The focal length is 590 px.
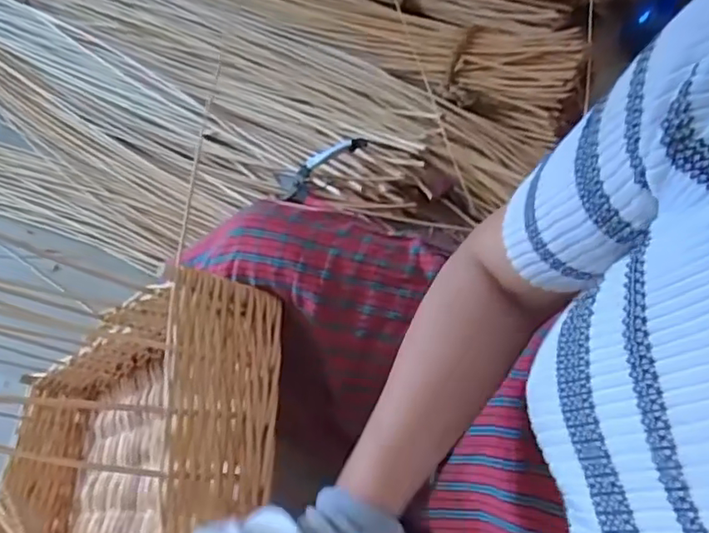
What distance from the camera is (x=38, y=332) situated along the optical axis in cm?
100.2

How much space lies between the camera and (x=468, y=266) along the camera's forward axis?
0.421 metres

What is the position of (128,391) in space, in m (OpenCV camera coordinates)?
(-0.312, 0.172, 0.812)

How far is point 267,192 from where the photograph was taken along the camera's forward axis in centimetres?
103.7

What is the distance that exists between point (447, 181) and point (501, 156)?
0.107 metres

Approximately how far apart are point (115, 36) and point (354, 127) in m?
0.543

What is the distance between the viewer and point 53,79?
45.74 inches

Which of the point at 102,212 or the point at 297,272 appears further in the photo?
the point at 102,212

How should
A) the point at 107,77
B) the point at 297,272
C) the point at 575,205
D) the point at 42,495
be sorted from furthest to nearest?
the point at 107,77 → the point at 42,495 → the point at 297,272 → the point at 575,205

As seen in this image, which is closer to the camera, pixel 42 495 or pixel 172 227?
pixel 42 495

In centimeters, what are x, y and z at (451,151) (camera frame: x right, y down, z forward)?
(17.0, -20.3, 103.2)

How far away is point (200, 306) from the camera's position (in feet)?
1.750

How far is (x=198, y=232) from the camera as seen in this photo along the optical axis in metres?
1.042

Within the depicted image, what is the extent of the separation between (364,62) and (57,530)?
0.939m

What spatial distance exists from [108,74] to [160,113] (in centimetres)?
14.3

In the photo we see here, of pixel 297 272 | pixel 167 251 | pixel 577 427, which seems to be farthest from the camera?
pixel 167 251

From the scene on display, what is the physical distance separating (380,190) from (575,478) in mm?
775

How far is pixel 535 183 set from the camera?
36.6cm

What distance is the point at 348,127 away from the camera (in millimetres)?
1082

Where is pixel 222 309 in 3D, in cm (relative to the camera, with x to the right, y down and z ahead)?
(-12.3, 4.0, 54.7)

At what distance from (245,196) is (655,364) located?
0.866m

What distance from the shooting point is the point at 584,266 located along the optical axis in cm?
34.8

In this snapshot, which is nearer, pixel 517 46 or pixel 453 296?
pixel 453 296
